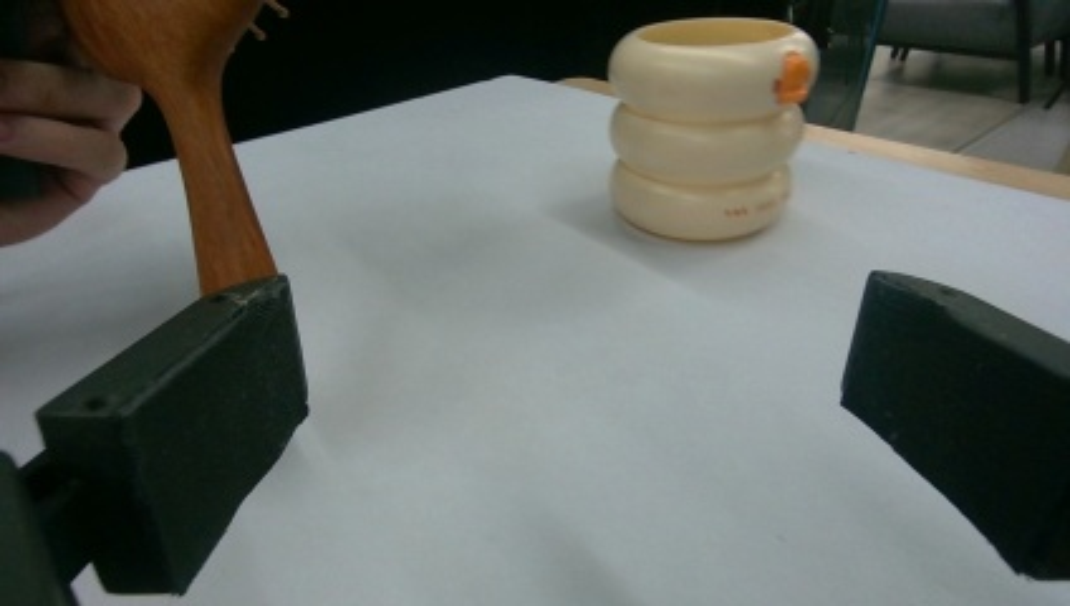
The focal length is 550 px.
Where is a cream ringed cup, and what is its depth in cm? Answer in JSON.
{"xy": [710, 122], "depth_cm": 26.2}
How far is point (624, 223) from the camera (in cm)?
32.9
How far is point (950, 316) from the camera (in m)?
0.074
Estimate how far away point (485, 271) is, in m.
0.295
